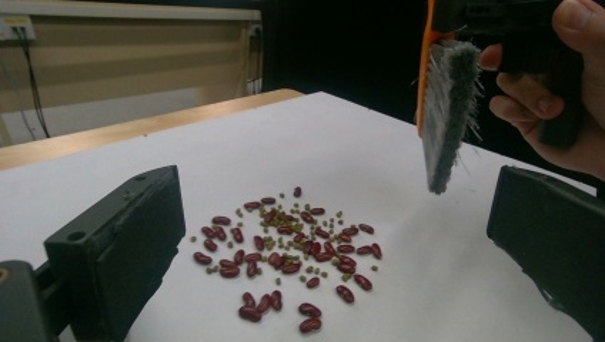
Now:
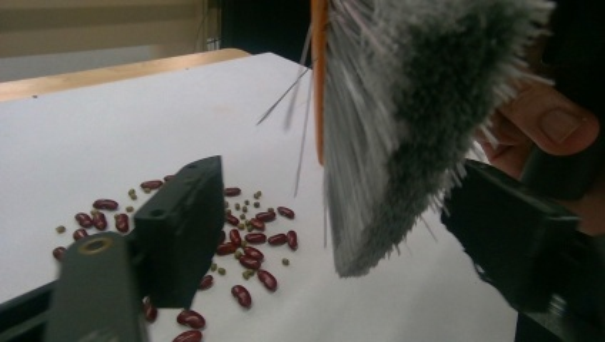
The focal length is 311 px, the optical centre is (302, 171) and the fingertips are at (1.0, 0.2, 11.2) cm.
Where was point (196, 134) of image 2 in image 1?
[276, 163]
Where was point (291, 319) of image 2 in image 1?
[389, 314]
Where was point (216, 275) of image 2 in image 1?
[320, 277]
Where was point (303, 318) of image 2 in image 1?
[398, 313]
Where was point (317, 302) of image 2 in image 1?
[407, 301]
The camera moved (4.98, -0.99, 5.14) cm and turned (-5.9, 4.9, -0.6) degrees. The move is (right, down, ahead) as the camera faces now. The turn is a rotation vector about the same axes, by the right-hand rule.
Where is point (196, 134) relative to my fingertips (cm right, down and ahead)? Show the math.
Match in image 1: (276, 163)
Lens distortion: small
Without the rotation = (276, 163) rotated by (5.9, -4.9, 0.6) degrees = (249, 130)
Shift in x = 249 - 196 = 53 px
Pixels from centre = 249 - 302 = -53 px
Depth = (focal length × move right - pixels from centre × move ahead) / shift = (311 × 4.98 - (-53) × 5.14) / 53 = (1548.78 - (-272.42)) / 53 = 1821.2 / 53 = 34.4 cm
Right of the camera = (x - centre x) × depth / focal length = (196 - 302) × 34.4 / 311 = -11.7 cm
Down from the camera = (y - centre y) × depth / focal length = (134 - 171) × 34.4 / 311 = -4.1 cm
From the fingertips = (right, down, depth) - fingertips = (-11.7, -4.1, 34.4) - (1.0, 0.2, 11.2) = (-12.7, -4.3, 23.2) cm
Is that point where the fingertips would close? no
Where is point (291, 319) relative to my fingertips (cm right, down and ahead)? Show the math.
Match in image 1: (389, 314)
Lens distortion: small
Without the rotation = (389, 314) rotated by (5.9, -4.9, 0.6) degrees = (357, 275)
Shift in x = 357 - 291 = 66 px
Pixels from centre = 357 - 302 = 55 px
Depth = (focal length × move right - pixels from centre × move ahead) / shift = (311 × 4.98 - 55 × 5.14) / 66 = (1548.78 - 282.7) / 66 = 1266.08 / 66 = 19.2 cm
Right of the camera ≈ -0.7 cm
Down from the camera ≈ 9.3 cm
From the fingertips = (right, down, depth) - fingertips = (-0.7, 9.3, 19.2) - (1.0, 0.2, 11.2) = (-1.7, 9.1, 8.0) cm
Is that point where the fingertips would close? no
